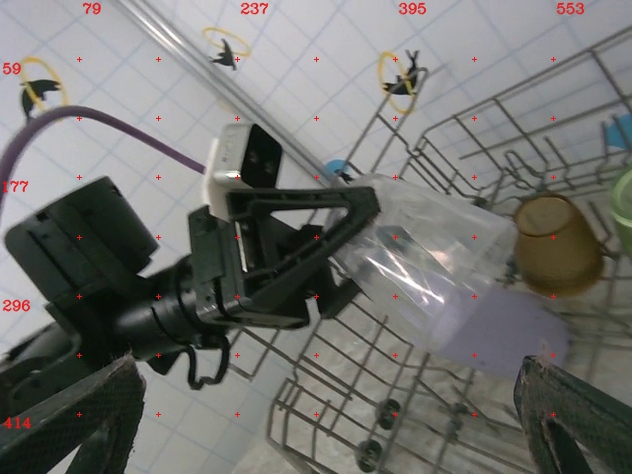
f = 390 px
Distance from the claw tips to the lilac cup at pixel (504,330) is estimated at 26.5 centimeters.
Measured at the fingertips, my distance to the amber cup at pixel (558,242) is 29.8 centimeters.
